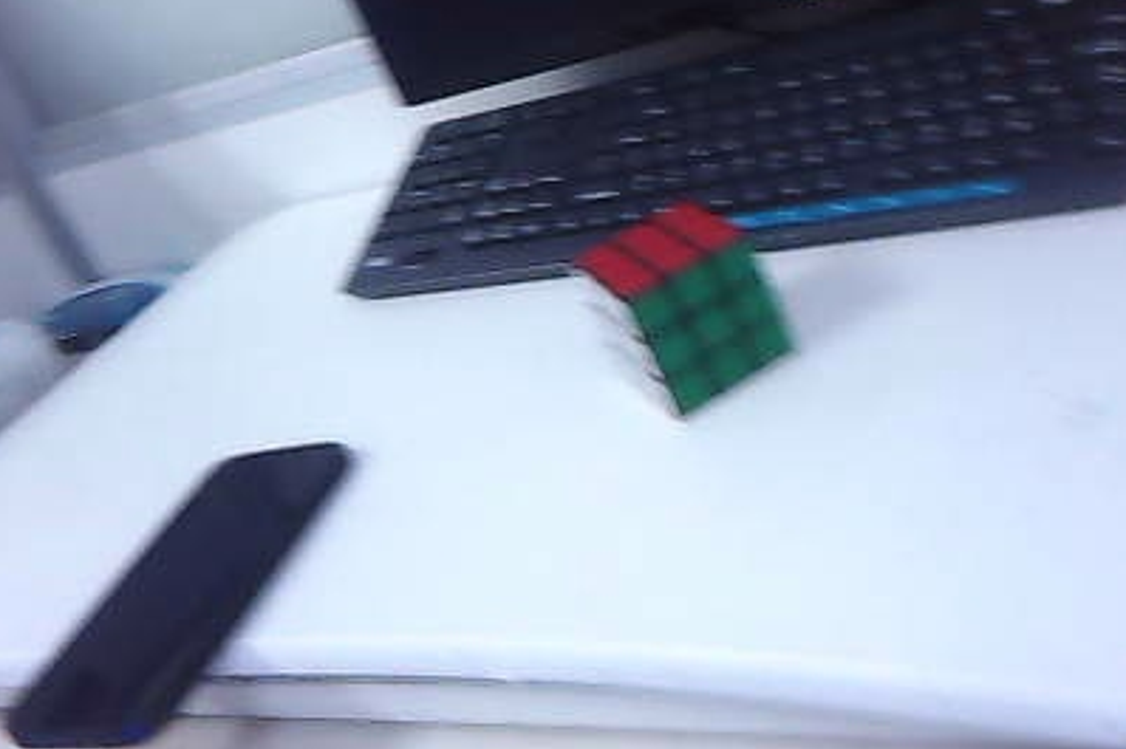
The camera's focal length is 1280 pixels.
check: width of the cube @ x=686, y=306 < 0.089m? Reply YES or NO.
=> YES
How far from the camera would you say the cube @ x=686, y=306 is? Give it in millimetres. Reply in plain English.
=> The z-distance from the camera to the cube @ x=686, y=306 is 491mm.
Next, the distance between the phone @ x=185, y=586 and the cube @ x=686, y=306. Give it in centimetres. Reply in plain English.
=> The distance from the phone @ x=185, y=586 to the cube @ x=686, y=306 is 23.3cm.
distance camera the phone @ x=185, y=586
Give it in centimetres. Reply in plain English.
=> The z-distance from the camera to the phone @ x=185, y=586 is 52.2cm.
